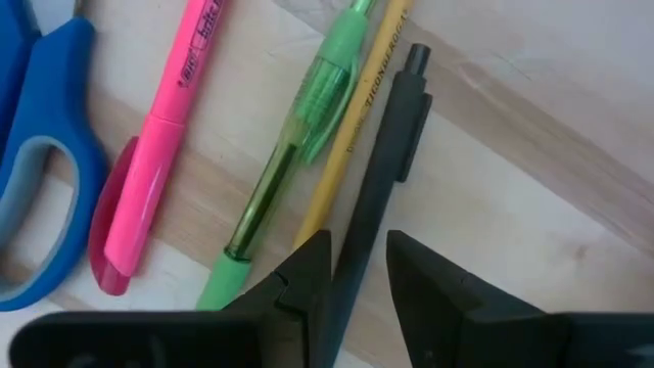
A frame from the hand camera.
<question>Which is closer to the manipulator's fingertips, the pink highlighter at (153,153) or the blue scissors at (42,163)?</question>
<answer>pink highlighter</answer>
<question>What's the distance from my viewpoint to the black pen at (370,194) in centimetres? Just the number.</question>
<answer>11.2</answer>
<question>Sideways and up-down adjustment to point the claw at the green pen at (296,133) in centimetres? Just the number. Use signs: + is right and up.</question>
<answer>(-2.1, +3.4)</answer>
<question>What offset, measured in the gripper's frame, separates the fingertips from the yellow pencil at (352,122) in centimetres? Just the number. Use signs: + is right and up and forward.</question>
<answer>(-0.3, +3.7, +1.3)</answer>
<question>What translation, sideways and vertical only, points the jaws at the black pen at (370,194) in centimetres? Just the number. Count right and up as positive.</question>
<answer>(+0.4, +1.4)</answer>
<question>Along the line the hand is pointing, how far ahead of the fingertips does the green pen at (296,133) lie in centimetres? Just the number.</question>
<answer>1.2</answer>
